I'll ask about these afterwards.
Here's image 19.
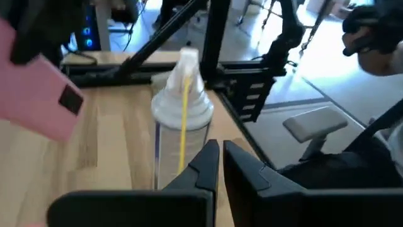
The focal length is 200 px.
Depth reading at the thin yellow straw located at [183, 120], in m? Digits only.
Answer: 0.183
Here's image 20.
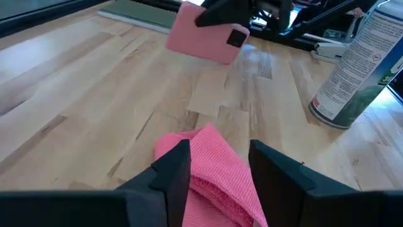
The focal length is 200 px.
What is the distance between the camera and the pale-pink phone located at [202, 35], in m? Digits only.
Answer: 0.309
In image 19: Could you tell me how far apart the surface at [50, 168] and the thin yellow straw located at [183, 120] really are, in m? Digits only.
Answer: 0.255
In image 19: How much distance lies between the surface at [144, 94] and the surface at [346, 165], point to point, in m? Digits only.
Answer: 0.551
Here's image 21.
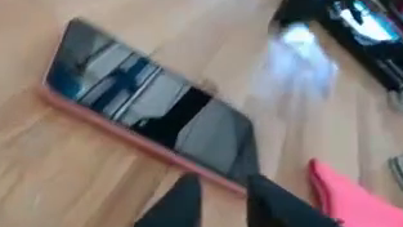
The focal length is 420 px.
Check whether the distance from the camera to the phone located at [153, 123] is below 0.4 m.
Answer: yes
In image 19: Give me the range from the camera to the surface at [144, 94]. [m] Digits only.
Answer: 0.474
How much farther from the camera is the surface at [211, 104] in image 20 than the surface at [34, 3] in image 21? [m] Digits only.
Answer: 0.052
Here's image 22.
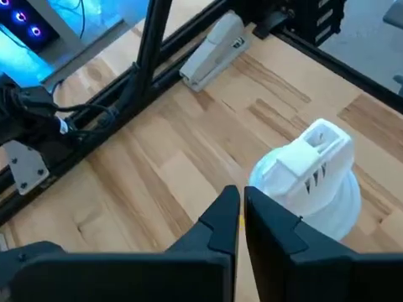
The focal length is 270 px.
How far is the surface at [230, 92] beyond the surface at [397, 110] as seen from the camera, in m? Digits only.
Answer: 0.086
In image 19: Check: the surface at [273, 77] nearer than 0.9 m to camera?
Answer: yes
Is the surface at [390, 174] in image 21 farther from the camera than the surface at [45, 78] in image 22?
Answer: no
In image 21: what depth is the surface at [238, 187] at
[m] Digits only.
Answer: 0.262
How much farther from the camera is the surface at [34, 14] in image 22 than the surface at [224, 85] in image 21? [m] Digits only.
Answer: 1.510
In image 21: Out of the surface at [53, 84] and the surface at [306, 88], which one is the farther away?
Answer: surface at [306, 88]
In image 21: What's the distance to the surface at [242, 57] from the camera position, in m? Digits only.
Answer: 0.383
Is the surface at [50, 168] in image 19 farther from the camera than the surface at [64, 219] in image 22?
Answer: no
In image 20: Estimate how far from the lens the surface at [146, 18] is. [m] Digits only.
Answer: 0.496
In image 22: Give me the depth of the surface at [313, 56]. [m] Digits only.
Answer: 0.380
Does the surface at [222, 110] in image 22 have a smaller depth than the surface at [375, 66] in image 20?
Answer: no
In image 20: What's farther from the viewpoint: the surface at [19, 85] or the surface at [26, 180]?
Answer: surface at [19, 85]
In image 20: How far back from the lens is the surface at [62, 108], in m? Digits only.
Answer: 0.241
